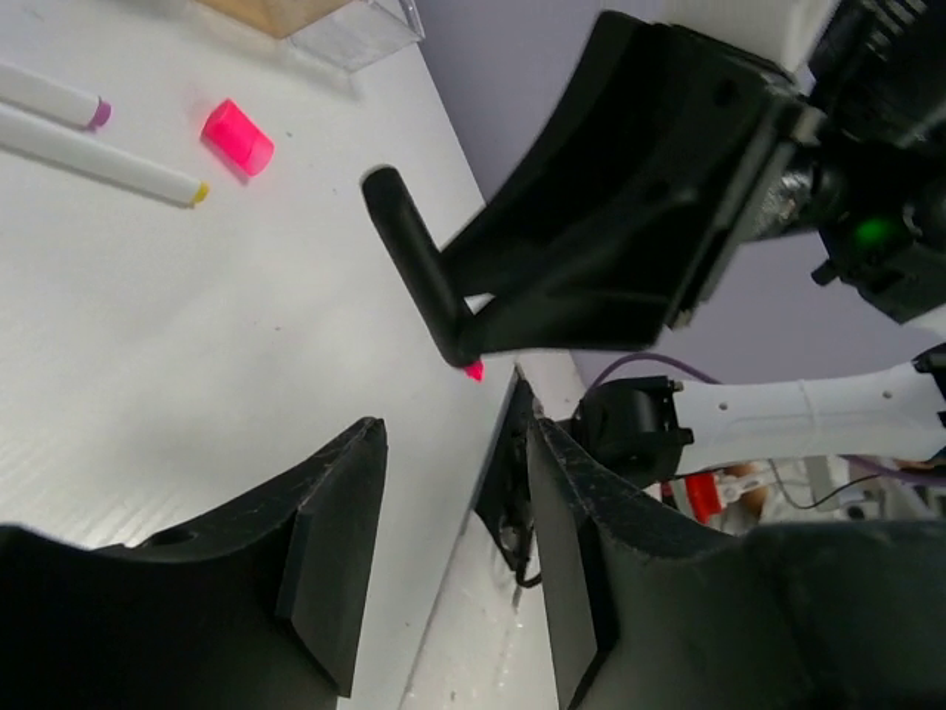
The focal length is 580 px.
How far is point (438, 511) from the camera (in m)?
0.395
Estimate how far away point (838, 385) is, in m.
0.446
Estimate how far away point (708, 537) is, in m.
0.070
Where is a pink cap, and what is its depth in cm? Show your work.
Location: (238, 136)
Endpoints: (225, 153), (253, 124)
Apparent span = √((253 − 225)² + (153 − 124)²) = 40 px
Physical span ≈ 2.1 cm
Distance from the camera = focal length × physical span / apparent span = 580 × 2.1 / 40 = 30.4 cm
